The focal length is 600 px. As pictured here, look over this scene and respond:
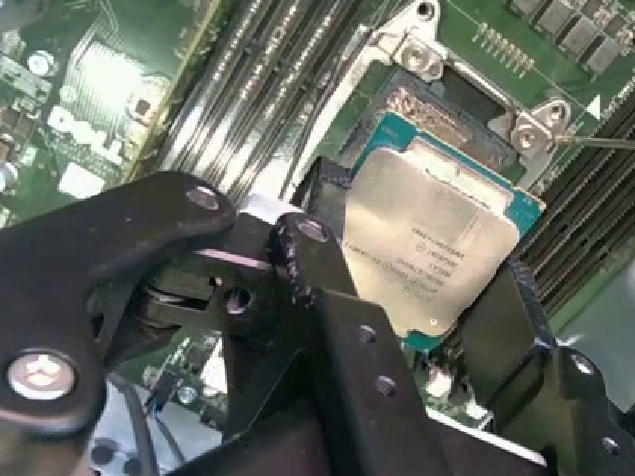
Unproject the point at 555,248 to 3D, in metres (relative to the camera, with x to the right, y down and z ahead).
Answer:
(0.090, 0.004, 0.219)

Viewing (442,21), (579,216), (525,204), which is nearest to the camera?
(525,204)

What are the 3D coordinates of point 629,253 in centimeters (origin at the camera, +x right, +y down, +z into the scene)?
(12.0, 0.6, 21.9)

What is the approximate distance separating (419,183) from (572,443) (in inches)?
2.72

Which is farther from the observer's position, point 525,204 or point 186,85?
point 186,85

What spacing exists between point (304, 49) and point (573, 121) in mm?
94

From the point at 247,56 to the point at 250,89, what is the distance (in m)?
0.010

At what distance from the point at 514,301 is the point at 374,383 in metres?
0.069

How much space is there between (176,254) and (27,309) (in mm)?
31

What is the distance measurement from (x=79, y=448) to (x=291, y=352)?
3.6cm

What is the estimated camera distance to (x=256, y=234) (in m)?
0.116

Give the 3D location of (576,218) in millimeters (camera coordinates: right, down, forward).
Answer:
(94, -7, 211)

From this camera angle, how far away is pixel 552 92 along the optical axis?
196mm

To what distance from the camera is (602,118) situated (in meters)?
0.199

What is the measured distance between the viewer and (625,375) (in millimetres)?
196

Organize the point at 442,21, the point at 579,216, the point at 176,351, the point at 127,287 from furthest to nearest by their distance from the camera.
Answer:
the point at 176,351 → the point at 579,216 → the point at 442,21 → the point at 127,287

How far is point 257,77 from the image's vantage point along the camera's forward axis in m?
0.201

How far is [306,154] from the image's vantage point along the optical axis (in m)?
0.212

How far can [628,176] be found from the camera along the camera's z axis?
8.10 inches

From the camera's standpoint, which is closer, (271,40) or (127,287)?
(127,287)

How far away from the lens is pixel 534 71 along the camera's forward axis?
194 mm

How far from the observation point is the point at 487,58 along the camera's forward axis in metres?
0.194
